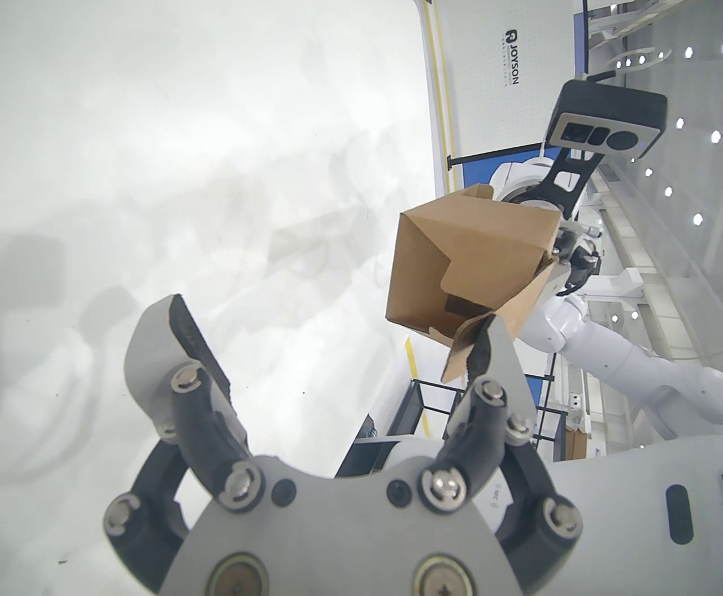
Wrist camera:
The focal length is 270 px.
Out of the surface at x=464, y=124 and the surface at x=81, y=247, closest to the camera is the surface at x=81, y=247.
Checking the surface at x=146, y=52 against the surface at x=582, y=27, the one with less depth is the surface at x=146, y=52.
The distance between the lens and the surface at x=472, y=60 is 7 feet.
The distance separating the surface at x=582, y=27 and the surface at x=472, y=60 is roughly 3 feet.
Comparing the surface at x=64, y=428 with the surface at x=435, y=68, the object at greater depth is the surface at x=435, y=68.
